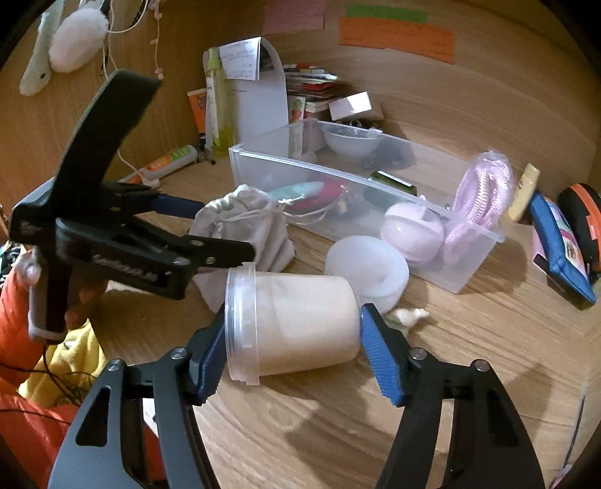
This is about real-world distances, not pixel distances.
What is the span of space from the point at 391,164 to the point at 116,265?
31.7 centimetres

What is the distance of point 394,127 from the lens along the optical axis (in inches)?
13.68

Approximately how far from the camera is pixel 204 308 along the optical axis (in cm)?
17.1

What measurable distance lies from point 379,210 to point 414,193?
8.3cm

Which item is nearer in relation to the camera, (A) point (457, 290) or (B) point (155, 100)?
(A) point (457, 290)

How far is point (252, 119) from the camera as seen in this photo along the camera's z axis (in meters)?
0.364

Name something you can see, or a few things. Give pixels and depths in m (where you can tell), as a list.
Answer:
- round white lid (370,271): 0.158 m
- lidded tub (291,325): 0.100 m
- blue pencil case (564,252)
- desk (479,332): 0.142 m

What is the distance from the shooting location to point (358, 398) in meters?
0.120

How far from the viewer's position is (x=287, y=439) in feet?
0.337

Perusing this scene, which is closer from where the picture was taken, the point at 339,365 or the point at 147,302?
the point at 339,365

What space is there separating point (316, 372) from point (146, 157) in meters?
0.461

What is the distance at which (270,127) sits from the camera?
35.4cm

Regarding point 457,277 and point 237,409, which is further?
point 457,277

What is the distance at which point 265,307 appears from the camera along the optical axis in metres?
0.101

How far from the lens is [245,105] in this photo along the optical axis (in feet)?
1.159

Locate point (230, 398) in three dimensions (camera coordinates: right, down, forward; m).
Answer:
(-0.042, 0.093, 0.121)

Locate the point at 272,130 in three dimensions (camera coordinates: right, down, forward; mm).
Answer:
(-28, -142, 250)

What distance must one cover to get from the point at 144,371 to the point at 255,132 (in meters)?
0.406
